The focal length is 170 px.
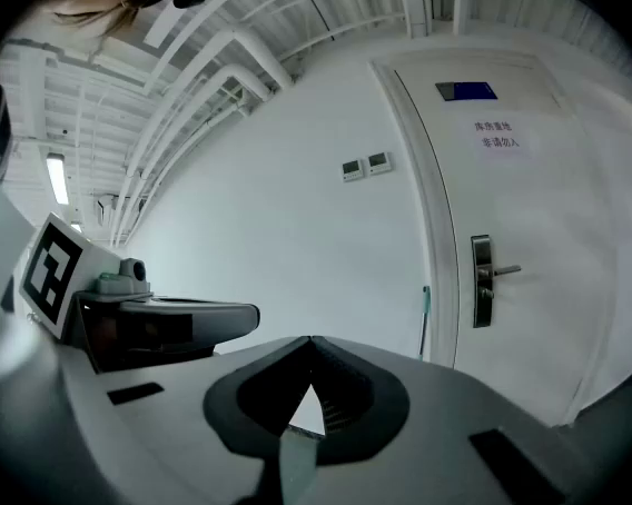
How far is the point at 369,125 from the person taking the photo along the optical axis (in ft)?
1.996

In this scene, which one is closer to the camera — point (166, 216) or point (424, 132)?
point (424, 132)

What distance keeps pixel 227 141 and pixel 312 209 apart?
2.949 feet

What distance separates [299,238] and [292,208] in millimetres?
150

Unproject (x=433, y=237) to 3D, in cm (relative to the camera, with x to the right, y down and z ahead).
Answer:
(40.8, -5.0, 51.5)

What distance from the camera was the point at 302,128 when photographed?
29.28 inches

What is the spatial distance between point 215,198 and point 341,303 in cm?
104.4

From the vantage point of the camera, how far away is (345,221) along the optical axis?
0.672 meters

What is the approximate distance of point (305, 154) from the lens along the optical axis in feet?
2.423

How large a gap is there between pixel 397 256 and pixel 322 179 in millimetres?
453

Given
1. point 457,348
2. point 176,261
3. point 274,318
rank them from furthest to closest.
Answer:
point 176,261 > point 274,318 > point 457,348

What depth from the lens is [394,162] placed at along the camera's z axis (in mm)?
580

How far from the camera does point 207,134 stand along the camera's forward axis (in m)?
1.098

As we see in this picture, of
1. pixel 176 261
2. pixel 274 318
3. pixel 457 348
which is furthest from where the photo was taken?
pixel 176 261

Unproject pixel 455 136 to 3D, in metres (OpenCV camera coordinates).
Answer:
(0.552, -0.454, 0.465)

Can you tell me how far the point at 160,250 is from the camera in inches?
59.31

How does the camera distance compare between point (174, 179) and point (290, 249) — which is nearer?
point (290, 249)

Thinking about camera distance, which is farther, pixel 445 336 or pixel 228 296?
pixel 228 296

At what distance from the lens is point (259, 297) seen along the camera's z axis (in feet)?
2.850

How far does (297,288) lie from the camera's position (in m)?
0.771

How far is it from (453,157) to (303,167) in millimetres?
643

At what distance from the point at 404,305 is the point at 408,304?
0.017 m

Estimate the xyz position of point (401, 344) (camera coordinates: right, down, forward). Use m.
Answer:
(0.339, 0.369, 0.587)
